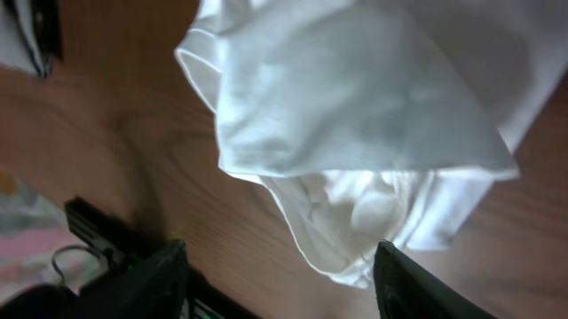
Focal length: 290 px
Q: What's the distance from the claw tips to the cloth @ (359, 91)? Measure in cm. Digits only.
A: 7.0
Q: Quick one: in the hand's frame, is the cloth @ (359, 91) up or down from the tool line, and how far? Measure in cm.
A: 4.8 up
